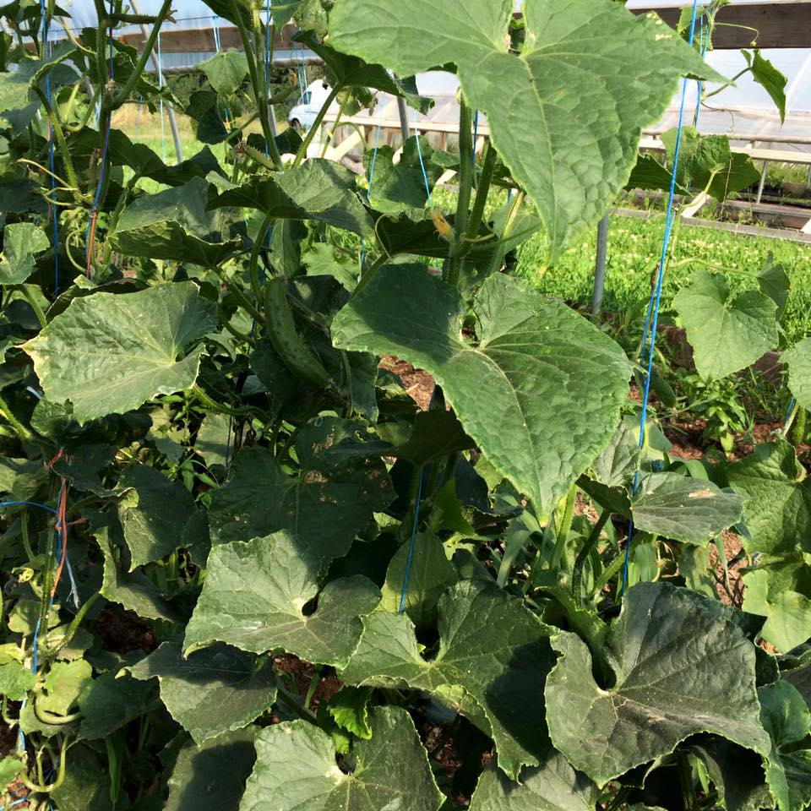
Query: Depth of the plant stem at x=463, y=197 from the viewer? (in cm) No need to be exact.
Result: 95 cm
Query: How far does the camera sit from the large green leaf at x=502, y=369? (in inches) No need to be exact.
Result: 36 in
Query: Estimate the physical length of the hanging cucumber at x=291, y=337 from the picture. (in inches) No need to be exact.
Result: 4 in
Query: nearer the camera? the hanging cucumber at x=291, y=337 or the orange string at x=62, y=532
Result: the hanging cucumber
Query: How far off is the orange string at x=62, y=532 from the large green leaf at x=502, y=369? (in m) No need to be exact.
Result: 0.65 m
